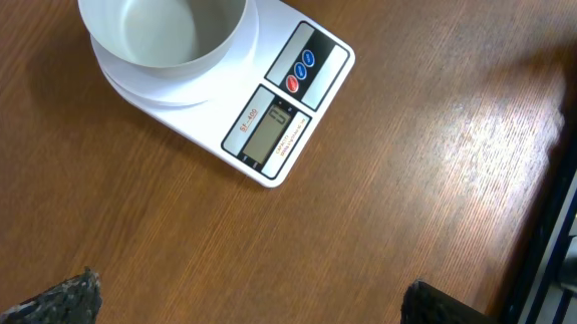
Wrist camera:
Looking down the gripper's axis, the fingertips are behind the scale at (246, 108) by 21.3 cm.
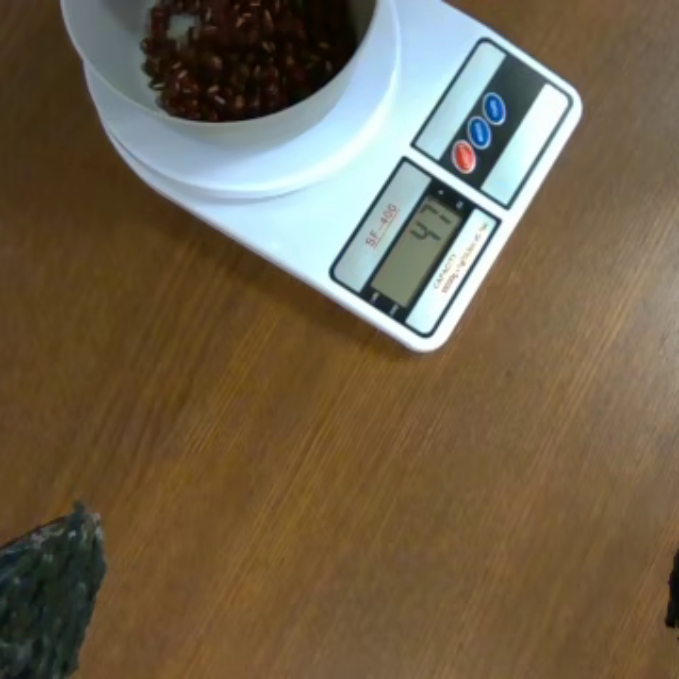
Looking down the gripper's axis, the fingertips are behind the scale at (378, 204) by 21.2 cm.
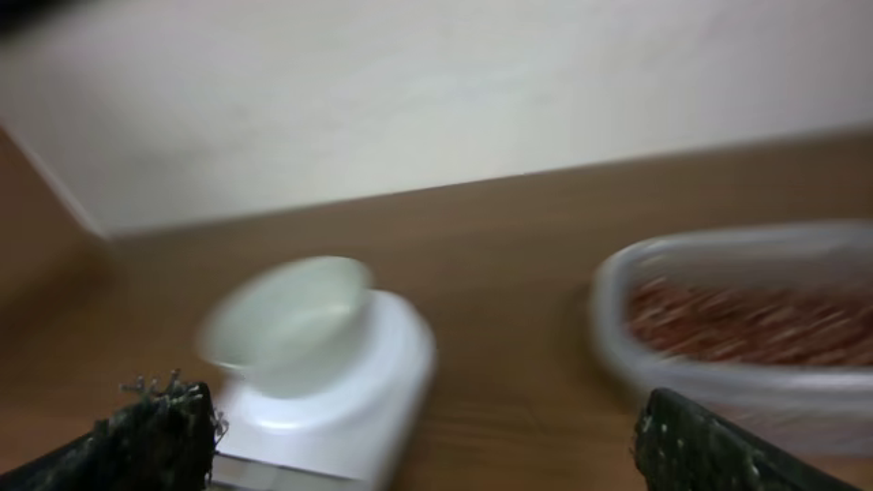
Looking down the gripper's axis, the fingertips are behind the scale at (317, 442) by 13.4 cm.
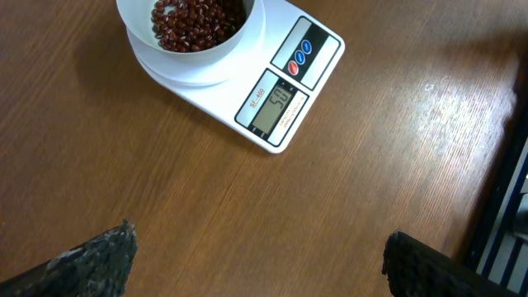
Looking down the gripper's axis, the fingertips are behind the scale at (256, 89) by 21.2 cm.
